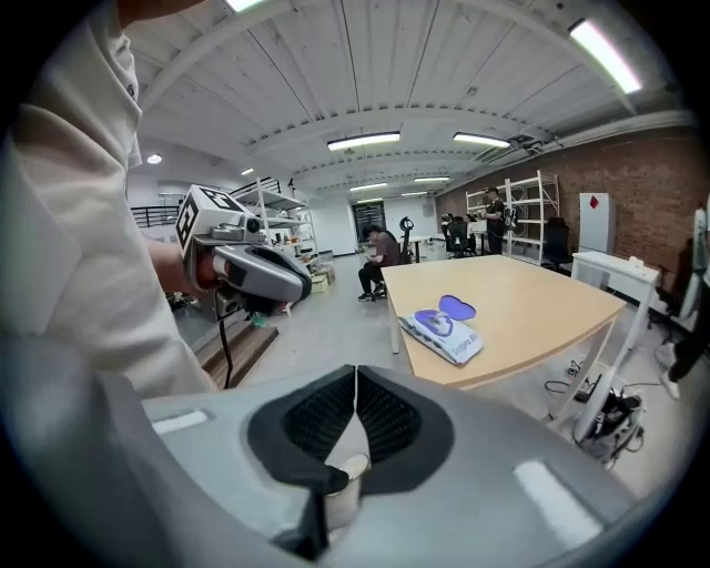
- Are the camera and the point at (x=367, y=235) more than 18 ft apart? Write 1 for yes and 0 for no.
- 0
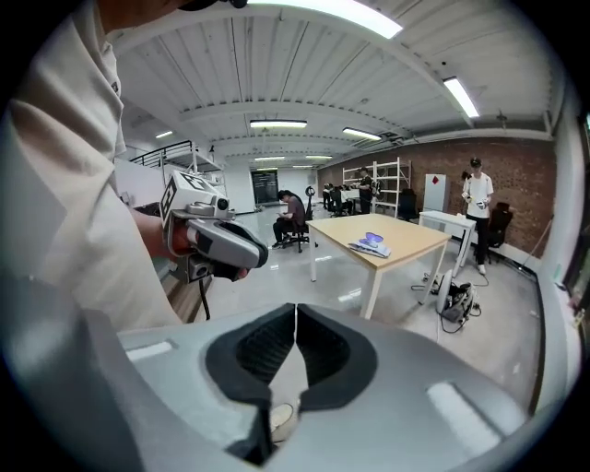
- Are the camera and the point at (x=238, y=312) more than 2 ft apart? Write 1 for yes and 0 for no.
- 1
